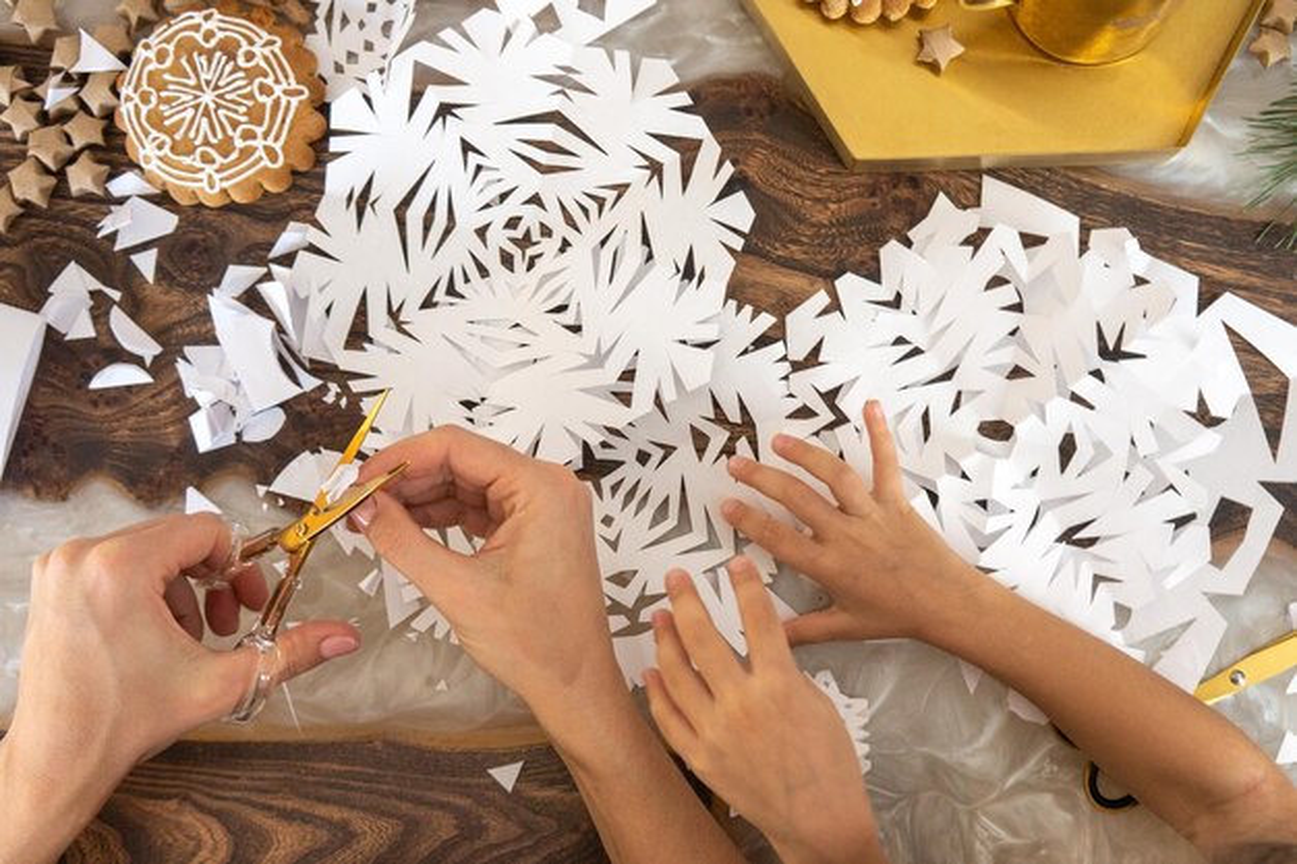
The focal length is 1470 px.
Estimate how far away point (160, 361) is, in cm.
80.4
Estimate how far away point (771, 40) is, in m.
0.830
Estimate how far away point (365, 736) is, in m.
0.780
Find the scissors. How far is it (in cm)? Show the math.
Location: (299, 556)
Opposite edges: (228, 717), (382, 394)
Apparent size = sqrt((382 - 228)**2 + (717 - 394)**2) = 358 px
Actual size ~ 17.0 cm
Distance = focal length * actual size / apparent size = 1470 * 17.0 / 358 = 69.8 cm
